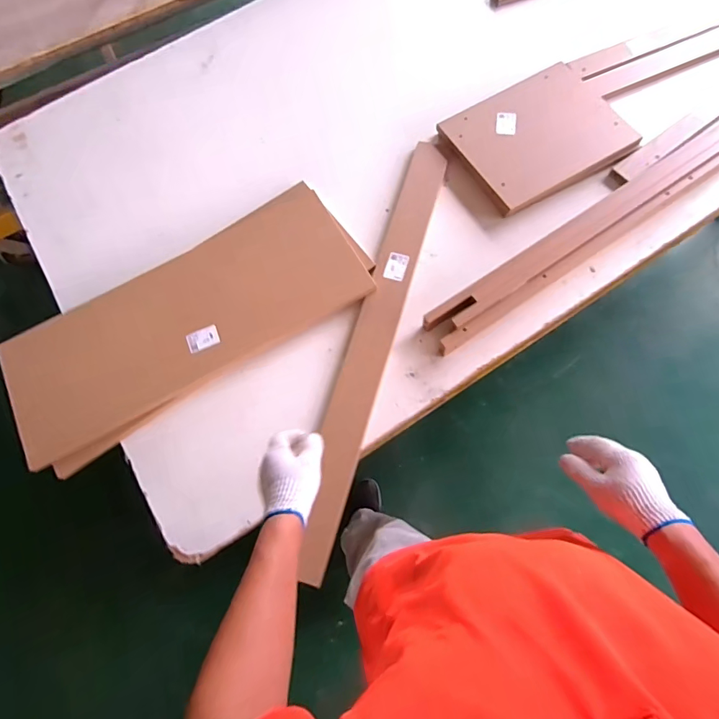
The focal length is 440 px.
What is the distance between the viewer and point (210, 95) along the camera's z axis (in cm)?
118.7

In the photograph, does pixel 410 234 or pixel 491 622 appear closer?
pixel 491 622

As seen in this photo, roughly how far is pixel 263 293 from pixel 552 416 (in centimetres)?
110.6

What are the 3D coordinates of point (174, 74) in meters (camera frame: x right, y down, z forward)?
(-0.492, -0.756, 1.190)

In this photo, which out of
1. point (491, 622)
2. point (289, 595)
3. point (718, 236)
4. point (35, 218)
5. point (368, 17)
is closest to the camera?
point (491, 622)

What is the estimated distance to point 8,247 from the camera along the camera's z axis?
1708 millimetres

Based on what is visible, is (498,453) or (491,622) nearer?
(491,622)

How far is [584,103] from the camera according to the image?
40.31 inches

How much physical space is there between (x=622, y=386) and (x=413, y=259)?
1086mm

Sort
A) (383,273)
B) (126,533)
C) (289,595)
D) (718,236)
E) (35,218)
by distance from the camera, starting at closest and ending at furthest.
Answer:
(289,595) → (383,273) → (35,218) → (126,533) → (718,236)

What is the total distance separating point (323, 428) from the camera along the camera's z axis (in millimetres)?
851

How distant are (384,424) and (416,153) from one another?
64.6cm

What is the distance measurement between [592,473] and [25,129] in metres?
1.520

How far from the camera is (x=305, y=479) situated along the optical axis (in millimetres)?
583

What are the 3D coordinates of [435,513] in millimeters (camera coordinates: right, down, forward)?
(248, 504, 1448)

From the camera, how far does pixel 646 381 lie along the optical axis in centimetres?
157.4

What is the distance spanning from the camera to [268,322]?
100.1cm

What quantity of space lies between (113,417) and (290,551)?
587 mm

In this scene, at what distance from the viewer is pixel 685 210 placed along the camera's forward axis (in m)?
0.945

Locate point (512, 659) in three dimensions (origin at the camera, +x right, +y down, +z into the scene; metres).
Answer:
(0.096, 0.187, 0.274)

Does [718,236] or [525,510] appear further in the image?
[718,236]

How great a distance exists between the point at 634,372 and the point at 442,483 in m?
0.810

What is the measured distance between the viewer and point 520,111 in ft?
3.357
